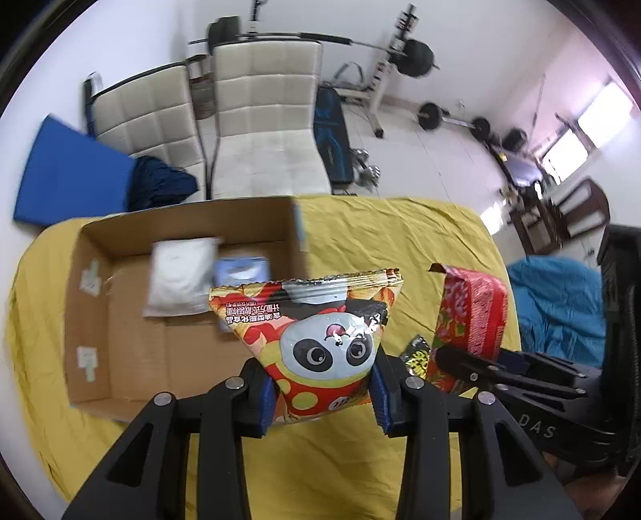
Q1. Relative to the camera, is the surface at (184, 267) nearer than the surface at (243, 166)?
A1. yes

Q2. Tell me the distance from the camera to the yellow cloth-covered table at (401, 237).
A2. 17.4 inches

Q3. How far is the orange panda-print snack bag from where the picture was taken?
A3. 3.6 inches

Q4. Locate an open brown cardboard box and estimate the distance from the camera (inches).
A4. (120, 319), 11.4 inches

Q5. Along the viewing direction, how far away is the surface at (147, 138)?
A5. 24.1 inches

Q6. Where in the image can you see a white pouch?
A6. (180, 276)

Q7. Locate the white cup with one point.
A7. This image doesn't seem to have a white cup in it.

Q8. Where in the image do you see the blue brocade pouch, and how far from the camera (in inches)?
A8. This image doesn't seem to have a blue brocade pouch in it.

